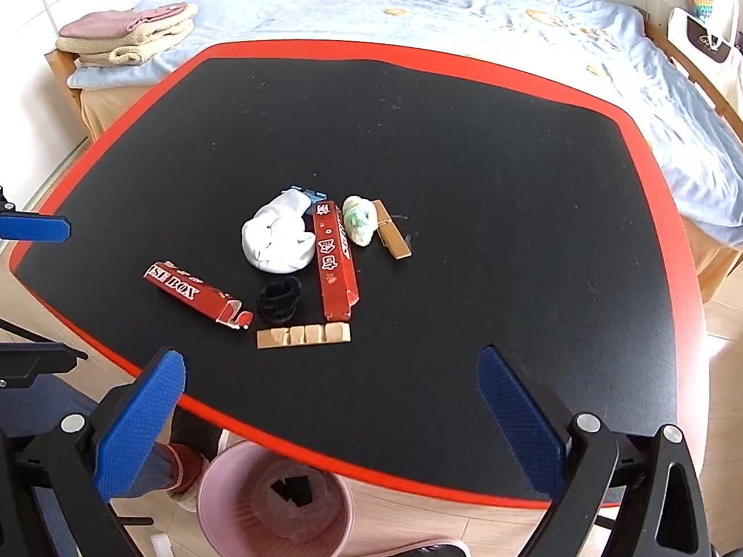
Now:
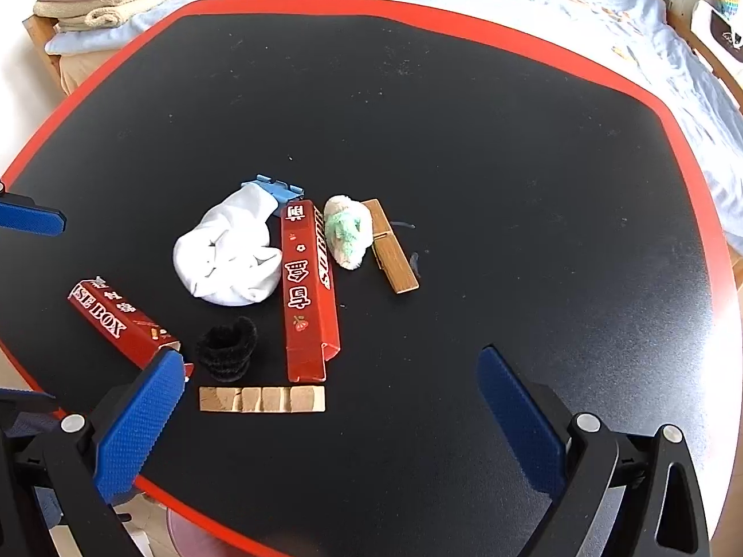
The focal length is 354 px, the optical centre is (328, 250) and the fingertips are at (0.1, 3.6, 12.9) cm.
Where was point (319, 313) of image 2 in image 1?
[343, 273]
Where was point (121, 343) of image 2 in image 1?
[195, 303]
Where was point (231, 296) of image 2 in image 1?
[281, 264]
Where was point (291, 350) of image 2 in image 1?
[326, 297]
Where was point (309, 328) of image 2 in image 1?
[337, 282]
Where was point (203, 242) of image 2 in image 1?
[262, 225]
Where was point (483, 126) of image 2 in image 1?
[461, 145]
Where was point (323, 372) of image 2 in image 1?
[348, 313]
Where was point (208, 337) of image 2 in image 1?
[266, 291]
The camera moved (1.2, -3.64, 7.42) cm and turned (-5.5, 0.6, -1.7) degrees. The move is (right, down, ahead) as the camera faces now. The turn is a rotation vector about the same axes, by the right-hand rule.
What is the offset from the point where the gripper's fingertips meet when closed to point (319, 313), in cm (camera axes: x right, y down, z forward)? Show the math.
In image 1: (343, 273)
Lens distortion: small
With the camera's turn undone = (343, 273) rotated by (5.5, -0.6, 1.7) degrees = (339, 239)
Disparity in y = 239 − 313 = -74 px
Pixels from centre = 239 − 250 = -11 px
Depth = (focal length × move down − pixels from centre × move ahead) / disparity = (354 × (-3.64) − (-11) × 7.42) / (-74) = (-1288.56 − (-81.62)) / (-74) = -1206.94 / (-74) = 16.3 cm
Right of the camera = (x − centre x) × depth / focal length = (319 − 328) × 16.3 / 354 = -0.4 cm
Down from the camera = (y − centre y) × depth / focal length = (313 − 250) × 16.3 / 354 = 2.9 cm
From the fingertips = (right, down, depth) − fingertips = (-0.4, 2.9, 16.3) − (0.1, 3.6, 12.9) = (-0.5, -0.7, 3.4) cm
Would closing now pinch that exact spot? no
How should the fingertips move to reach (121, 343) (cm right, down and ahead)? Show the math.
In image 1: (195, 303)
Lens distortion: too large to triangulate
Depth by eye ≈ 15.4 cm
Right of the camera ≈ -10.6 cm
Down from the camera ≈ 4.7 cm
From the fingertips = (right, down, depth) − fingertips = (-10.6, 4.7, 15.4) − (0.1, 3.6, 12.9) = (-10.7, 1.1, 2.5) cm
Would closing now pinch that exact spot? no
